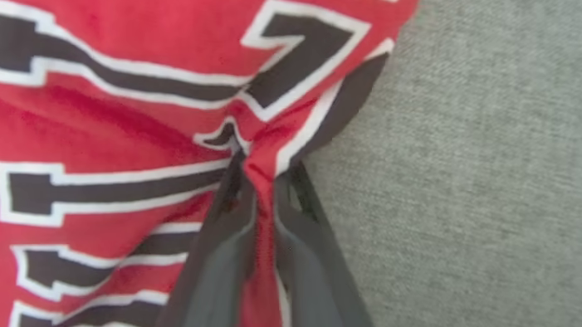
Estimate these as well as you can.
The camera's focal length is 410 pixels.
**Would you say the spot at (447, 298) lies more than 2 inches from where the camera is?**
yes

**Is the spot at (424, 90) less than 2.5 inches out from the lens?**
no

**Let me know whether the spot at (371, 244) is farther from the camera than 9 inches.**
no

